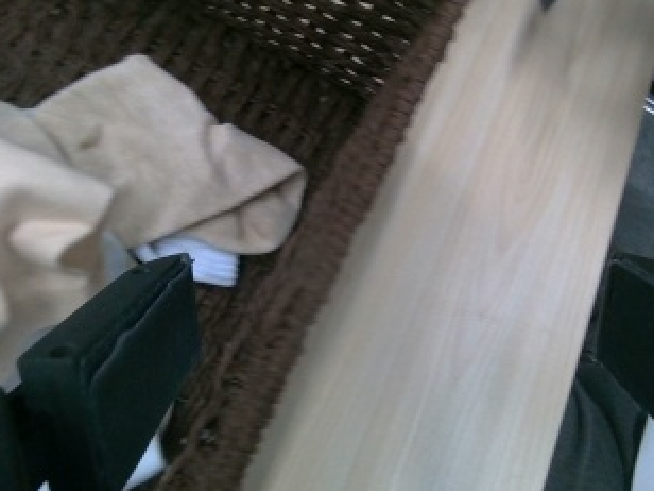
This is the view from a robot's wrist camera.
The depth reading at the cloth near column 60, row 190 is 16.1 centimetres.
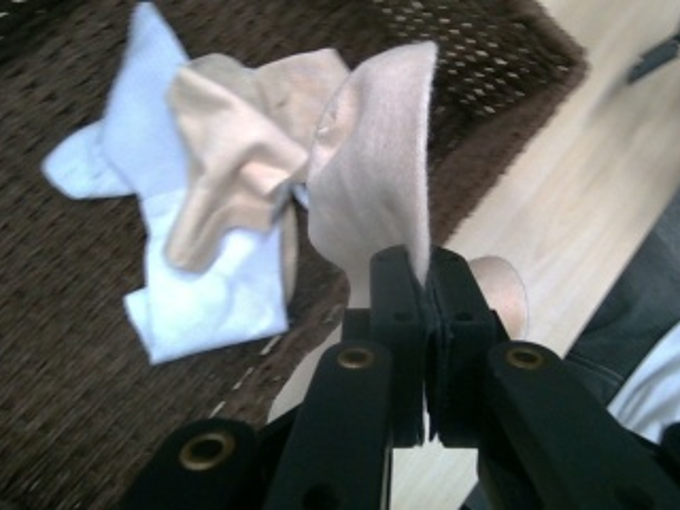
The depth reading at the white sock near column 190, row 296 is 27.8 centimetres.
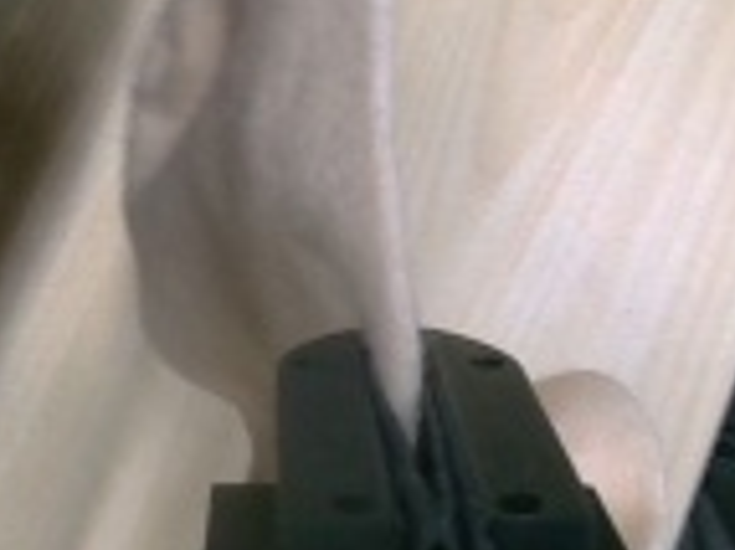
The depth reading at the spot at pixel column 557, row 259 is 23.0 centimetres.
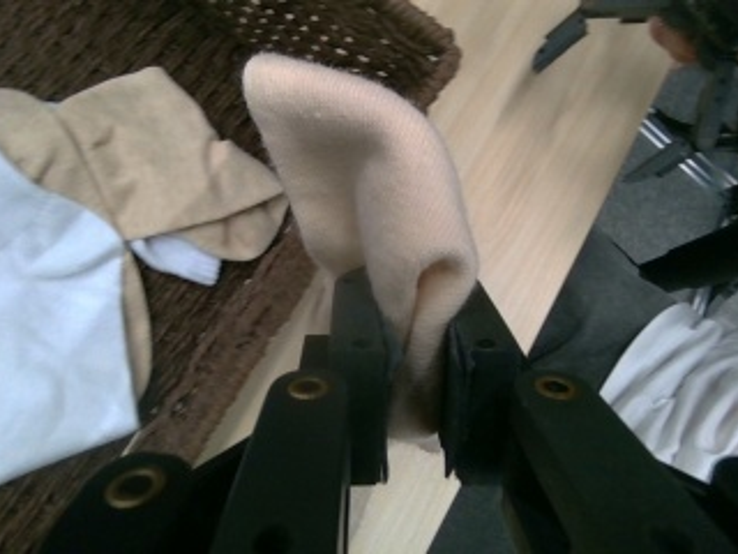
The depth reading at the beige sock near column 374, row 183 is 8.4 centimetres.
